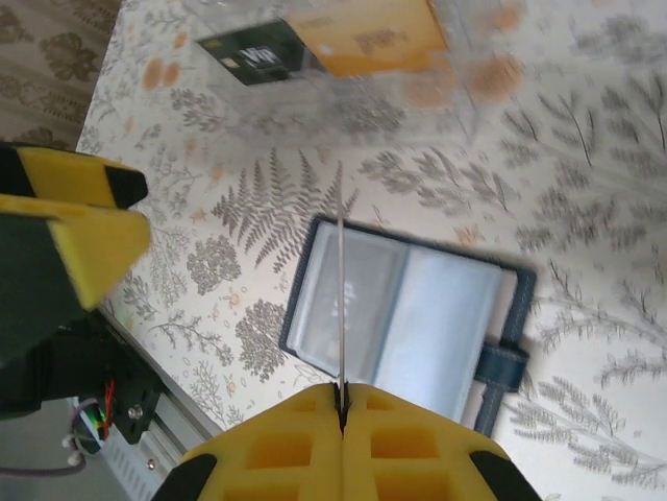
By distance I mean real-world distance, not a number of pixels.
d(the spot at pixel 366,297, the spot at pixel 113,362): 12 inches
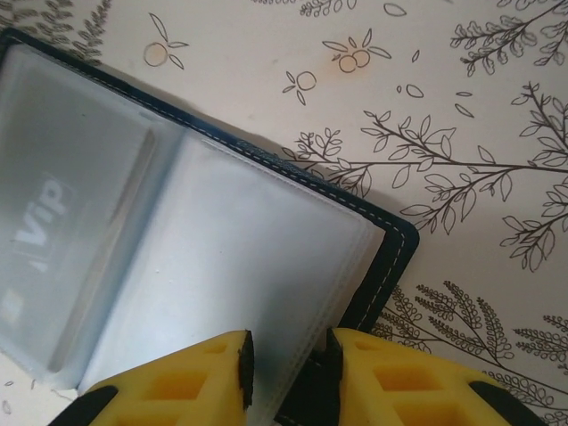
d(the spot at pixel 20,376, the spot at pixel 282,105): 6 inches
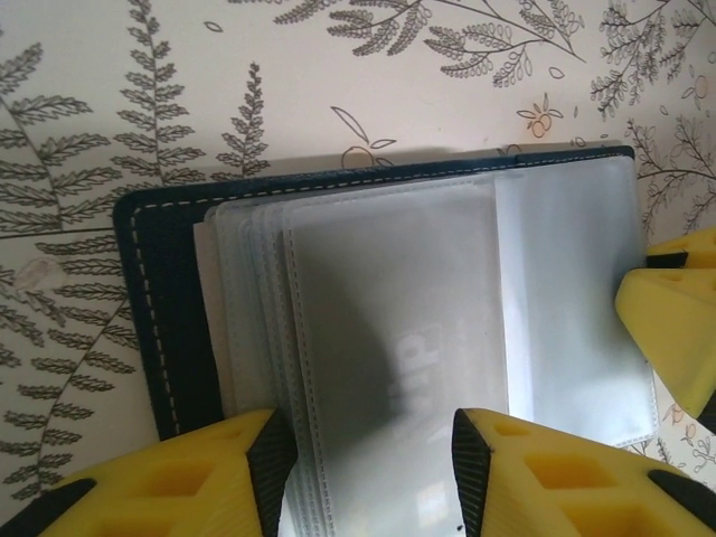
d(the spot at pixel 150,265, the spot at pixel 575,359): 5 inches
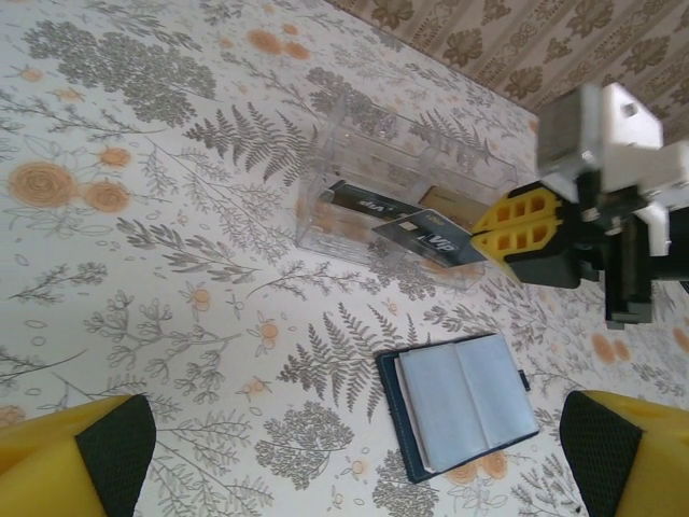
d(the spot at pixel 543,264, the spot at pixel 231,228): 10 inches
